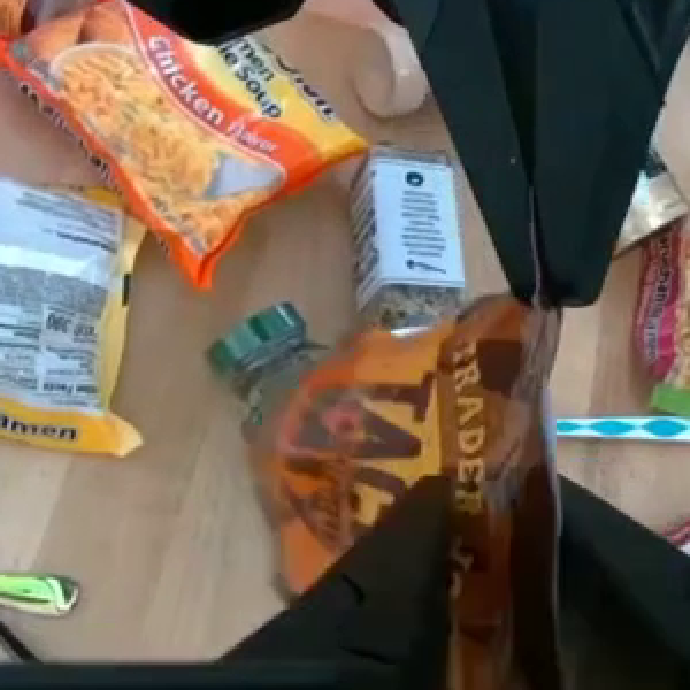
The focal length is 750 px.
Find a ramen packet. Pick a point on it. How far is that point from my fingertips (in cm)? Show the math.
Where the fingertips would meet: pixel (484, 499), depth ~ 11.0 cm
Ramen packet: pixel (208, 129), depth ~ 32.5 cm
Ahead = object depth - fingertip depth = 32.5 - 11.0 = 21.5 cm
Right of the fingertips ~ -10.1 cm
Down from the fingertips ~ -12.4 cm
Distance = sqrt(ahead**2 + right**2 + down**2) = sqrt(21.5**2 + (-10.1)**2 + (-12.4)**2) = 26.8 cm
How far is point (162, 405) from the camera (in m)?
0.318
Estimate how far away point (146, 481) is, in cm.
30.7
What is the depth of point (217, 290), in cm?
34.1
